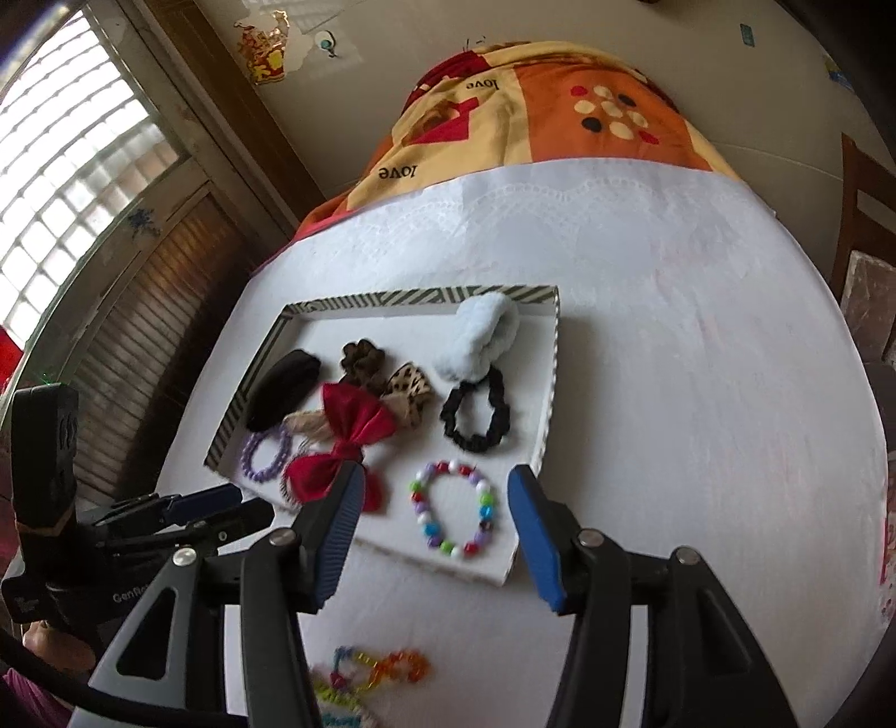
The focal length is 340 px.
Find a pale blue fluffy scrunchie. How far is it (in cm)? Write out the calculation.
Position in the image: (486, 322)
Edge pixels: (453, 327), (506, 350)
Size in pixels = √((506 − 453)² + (350 − 327)²) = 58 px
True size ≈ 4.6 cm
Distance = focal length × true size ÷ size in pixels = 340 × 4.6 ÷ 58 = 27.0 cm
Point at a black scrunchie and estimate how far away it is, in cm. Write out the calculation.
Position in the image: (477, 443)
Edge pixels: (444, 431), (504, 400)
Size in pixels = √((504 − 444)² + (431 − 400)²) = 68 px
True size ≈ 5.0 cm
Distance = focal length × true size ÷ size in pixels = 340 × 5.0 ÷ 68 = 25.0 cm
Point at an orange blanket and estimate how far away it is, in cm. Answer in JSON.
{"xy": [493, 107], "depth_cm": 36.1}
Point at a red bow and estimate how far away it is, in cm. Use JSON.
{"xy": [359, 420], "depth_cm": 26.0}
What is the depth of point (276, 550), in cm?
7.0
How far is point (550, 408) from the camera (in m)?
0.213
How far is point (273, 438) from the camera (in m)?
0.333
